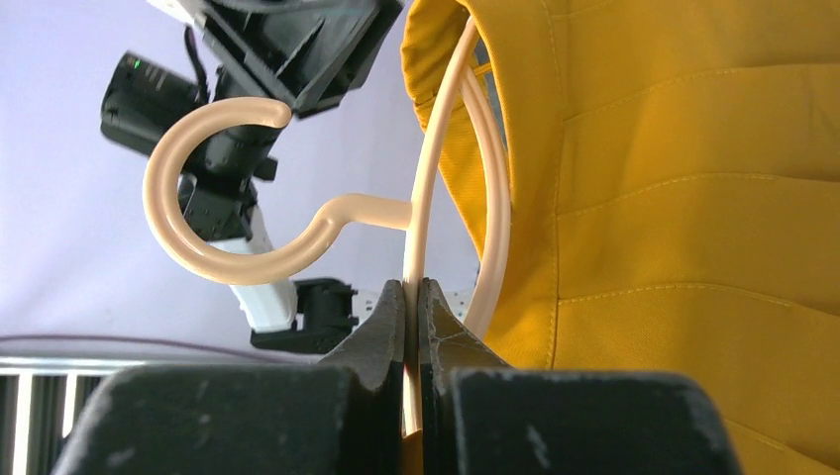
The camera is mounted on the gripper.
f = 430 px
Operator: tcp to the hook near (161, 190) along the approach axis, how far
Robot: The hook near (161, 190): 1.9 centimeters.
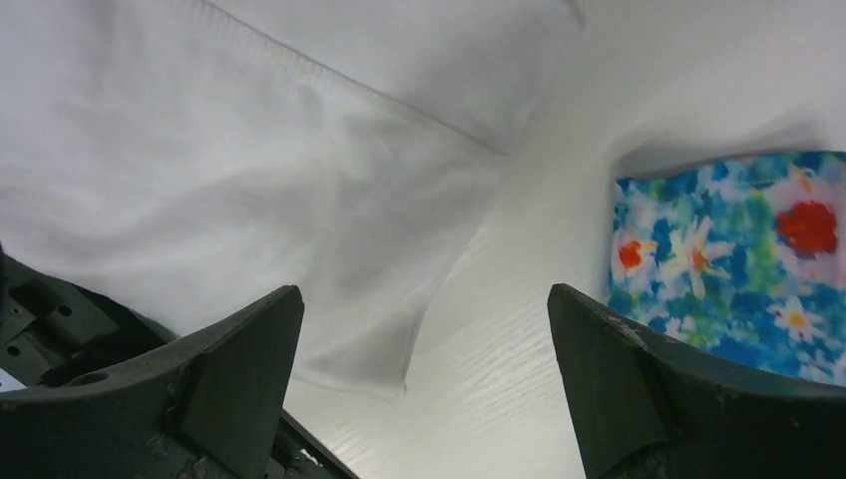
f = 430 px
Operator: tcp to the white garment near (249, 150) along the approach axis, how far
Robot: The white garment near (249, 150): 7.6 centimeters.
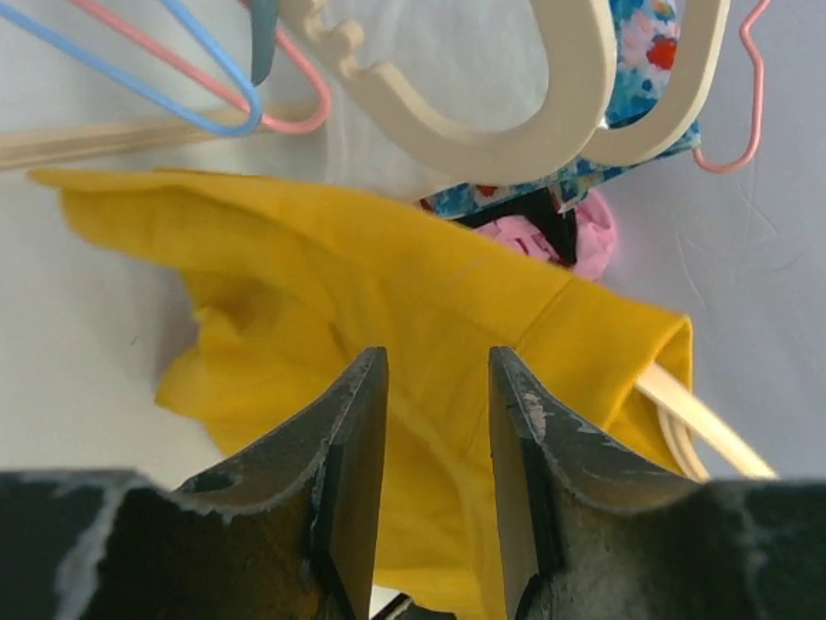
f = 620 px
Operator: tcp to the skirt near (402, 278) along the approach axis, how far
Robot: The skirt near (402, 278): 7.3 centimeters.
